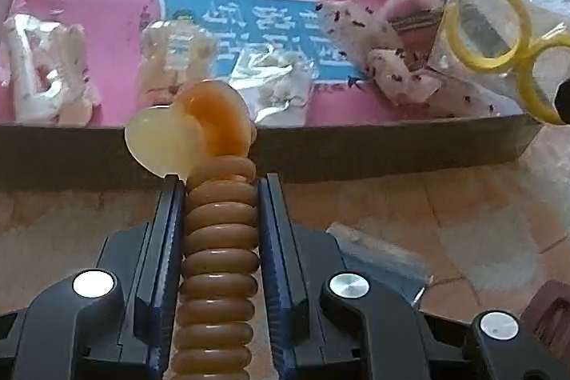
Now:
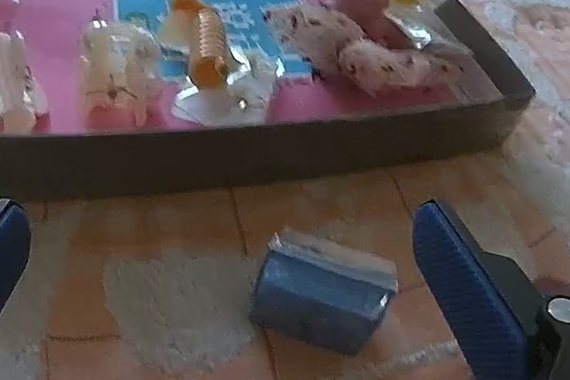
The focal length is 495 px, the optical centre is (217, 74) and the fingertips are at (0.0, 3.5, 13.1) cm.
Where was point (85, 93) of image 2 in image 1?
[148, 89]
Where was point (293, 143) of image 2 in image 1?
[337, 146]
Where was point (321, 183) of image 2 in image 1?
[359, 184]
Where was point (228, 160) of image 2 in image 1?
[277, 159]
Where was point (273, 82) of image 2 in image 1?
[310, 86]
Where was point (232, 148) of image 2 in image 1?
[281, 147]
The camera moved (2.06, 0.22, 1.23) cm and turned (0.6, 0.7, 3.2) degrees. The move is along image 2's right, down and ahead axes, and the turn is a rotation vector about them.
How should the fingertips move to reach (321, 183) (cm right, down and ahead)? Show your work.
Match in image 1: (359, 184)
Lens distortion: too large to triangulate
Depth ≈ 20.9 cm
Right of the camera ≈ 4.5 cm
Down from the camera ≈ 4.8 cm
Offset = (right, down, depth) - fingertips = (4.5, 4.8, 20.9) - (0.0, 3.5, 13.1) = (4.5, 1.3, 7.8) cm
Between the fingers? no
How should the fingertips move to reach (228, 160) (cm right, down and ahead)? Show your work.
Match in image 1: (277, 159)
Lens distortion: small
With the camera's turn undone = (277, 159) rotated by (-0.6, -0.7, -3.2) degrees = (276, 161)
Parallax in x = 276 - 228 = 48 px
Pixels from centre = 276 - 217 = 59 px
Depth = (focal length * move right - pixels from centre * move ahead) / parallax = (495 * 2.06 - 59 * 1.23) / 48 = (1019.7 - 72.57) / 48 = 947.13 / 48 = 19.7 cm
Right of the camera = (x - centre x) * depth / focal length = (228 - 217) * 19.7 / 495 = 0.4 cm
Down from the camera = (y - centre y) * depth / focal length = (160 - 74) * 19.7 / 495 = 3.4 cm
Offset = (right, down, depth) - fingertips = (0.4, 3.4, 19.7) - (0.0, 3.5, 13.1) = (0.4, -0.1, 6.6) cm
Between the fingers? no
